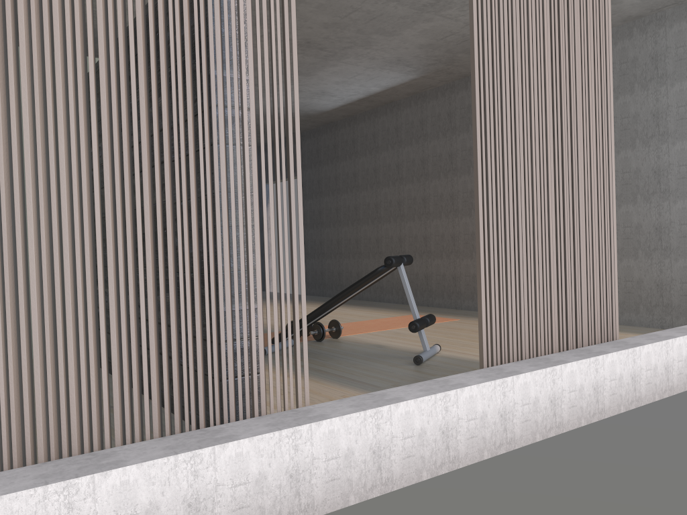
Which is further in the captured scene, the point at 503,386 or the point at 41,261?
the point at 503,386

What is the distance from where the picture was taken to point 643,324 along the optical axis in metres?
5.39

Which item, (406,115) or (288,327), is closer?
(288,327)

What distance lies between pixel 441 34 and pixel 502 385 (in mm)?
4040

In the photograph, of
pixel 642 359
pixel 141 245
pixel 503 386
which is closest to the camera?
pixel 141 245

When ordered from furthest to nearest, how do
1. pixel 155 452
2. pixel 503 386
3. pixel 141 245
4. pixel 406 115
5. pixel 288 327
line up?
pixel 406 115
pixel 503 386
pixel 288 327
pixel 141 245
pixel 155 452

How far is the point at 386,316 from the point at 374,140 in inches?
114

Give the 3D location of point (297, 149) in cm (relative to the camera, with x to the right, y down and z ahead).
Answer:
(-17, -39, 215)

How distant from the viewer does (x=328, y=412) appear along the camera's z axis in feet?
6.71

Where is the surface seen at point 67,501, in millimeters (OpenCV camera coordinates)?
(-703, 621, 1514)

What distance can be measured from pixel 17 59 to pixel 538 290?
2.37m

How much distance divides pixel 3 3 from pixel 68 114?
329 millimetres

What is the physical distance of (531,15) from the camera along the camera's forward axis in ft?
9.58

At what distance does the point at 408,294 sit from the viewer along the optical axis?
14.0 feet

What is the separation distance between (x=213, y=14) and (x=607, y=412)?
8.48 ft

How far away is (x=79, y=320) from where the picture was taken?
173 centimetres

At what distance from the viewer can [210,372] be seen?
6.40 ft

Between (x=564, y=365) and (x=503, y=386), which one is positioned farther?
(x=564, y=365)

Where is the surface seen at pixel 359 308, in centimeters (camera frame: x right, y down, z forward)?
(22, 67, 783)

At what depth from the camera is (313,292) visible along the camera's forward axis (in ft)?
32.8

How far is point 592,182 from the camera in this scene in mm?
3191

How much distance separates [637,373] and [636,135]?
3.08 metres

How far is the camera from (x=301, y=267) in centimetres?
216
